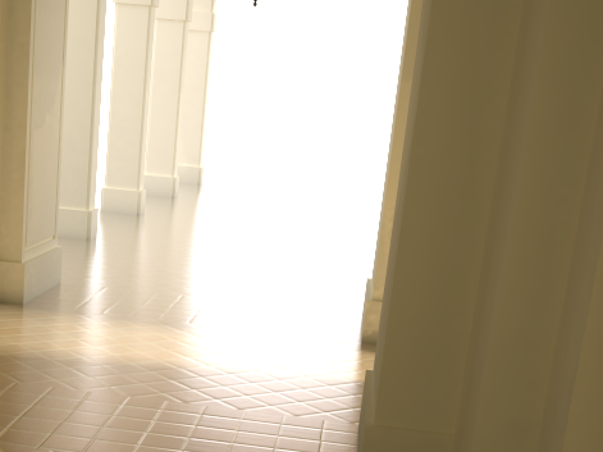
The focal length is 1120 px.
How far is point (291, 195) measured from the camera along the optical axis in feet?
90.4

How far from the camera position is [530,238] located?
569 cm

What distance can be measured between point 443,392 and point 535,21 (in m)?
2.18

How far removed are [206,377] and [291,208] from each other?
15.3 meters

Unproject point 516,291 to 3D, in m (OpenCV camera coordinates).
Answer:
(1.06, 0.33, 5.72)

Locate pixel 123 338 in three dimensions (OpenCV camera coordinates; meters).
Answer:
(-1.65, 1.03, 10.37)

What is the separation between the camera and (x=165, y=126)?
24.2 meters

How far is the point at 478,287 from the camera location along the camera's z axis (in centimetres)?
669

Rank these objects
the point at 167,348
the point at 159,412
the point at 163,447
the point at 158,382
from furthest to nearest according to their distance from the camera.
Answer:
the point at 167,348 → the point at 158,382 → the point at 159,412 → the point at 163,447

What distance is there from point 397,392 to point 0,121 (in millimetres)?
6128

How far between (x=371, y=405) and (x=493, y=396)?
64.2 inches

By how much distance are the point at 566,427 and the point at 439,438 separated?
6.08ft

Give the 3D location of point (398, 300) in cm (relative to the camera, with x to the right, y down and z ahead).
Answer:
(57, 44, 677)

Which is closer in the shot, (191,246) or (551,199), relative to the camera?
(551,199)

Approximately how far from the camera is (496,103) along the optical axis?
6625mm

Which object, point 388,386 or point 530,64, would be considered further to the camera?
point 388,386

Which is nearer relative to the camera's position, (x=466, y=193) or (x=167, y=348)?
(x=466, y=193)

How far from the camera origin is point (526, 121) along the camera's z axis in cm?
569

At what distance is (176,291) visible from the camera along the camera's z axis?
1313cm

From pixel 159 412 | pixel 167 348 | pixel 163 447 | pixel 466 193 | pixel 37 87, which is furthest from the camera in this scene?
pixel 37 87

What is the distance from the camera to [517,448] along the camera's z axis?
19.0ft

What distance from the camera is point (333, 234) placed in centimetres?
2026

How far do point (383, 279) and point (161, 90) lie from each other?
542 inches
